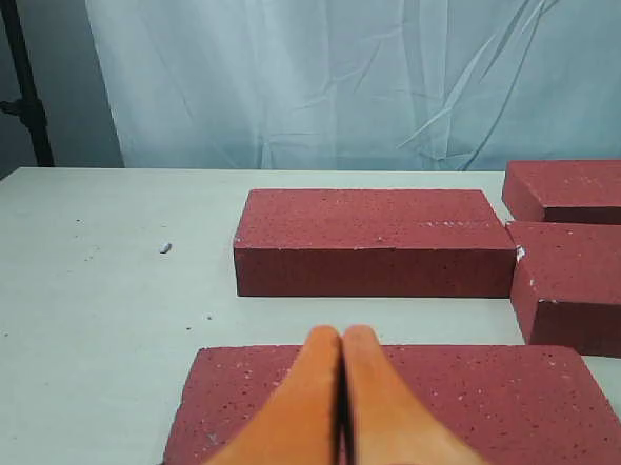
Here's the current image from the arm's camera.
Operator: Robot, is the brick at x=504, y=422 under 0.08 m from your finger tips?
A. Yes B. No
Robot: B.
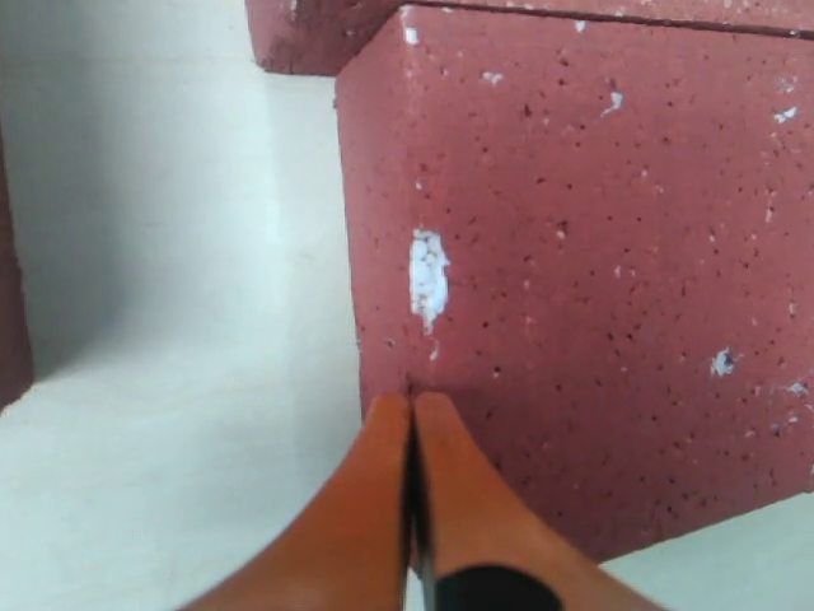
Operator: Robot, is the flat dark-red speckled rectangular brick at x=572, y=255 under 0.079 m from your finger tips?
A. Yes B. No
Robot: A.
